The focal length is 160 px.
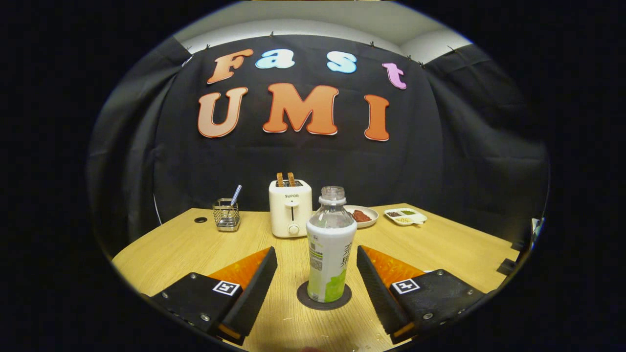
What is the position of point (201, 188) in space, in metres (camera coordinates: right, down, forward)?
(-0.560, 0.037, 0.629)

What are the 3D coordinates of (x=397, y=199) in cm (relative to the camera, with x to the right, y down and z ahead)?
(44.3, 10.7, 80.4)

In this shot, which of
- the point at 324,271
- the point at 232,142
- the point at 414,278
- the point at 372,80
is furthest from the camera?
the point at 372,80

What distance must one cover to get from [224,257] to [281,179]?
303mm

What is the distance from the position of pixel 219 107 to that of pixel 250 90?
0.18 meters

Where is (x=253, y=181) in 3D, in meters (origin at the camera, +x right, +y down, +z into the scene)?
(-0.274, -0.003, 0.654)

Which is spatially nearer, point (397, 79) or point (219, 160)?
point (219, 160)

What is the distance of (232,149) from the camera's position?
2.041 feet

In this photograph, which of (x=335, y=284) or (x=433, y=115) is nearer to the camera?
(x=335, y=284)

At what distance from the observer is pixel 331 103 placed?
660 millimetres

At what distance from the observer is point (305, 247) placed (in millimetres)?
335

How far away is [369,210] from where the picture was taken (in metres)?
0.55

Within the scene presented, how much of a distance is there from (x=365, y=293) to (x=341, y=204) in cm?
18.4

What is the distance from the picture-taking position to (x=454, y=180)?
879 millimetres

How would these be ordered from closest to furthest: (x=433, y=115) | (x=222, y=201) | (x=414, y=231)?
1. (x=414, y=231)
2. (x=222, y=201)
3. (x=433, y=115)

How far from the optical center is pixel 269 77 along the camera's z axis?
0.60 m

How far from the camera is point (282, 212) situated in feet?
1.26

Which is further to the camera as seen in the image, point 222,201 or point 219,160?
point 219,160

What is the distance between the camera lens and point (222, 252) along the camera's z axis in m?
0.28

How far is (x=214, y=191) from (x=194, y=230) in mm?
315

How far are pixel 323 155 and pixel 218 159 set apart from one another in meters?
0.47

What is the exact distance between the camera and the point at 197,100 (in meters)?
0.56

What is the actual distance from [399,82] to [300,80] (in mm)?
662
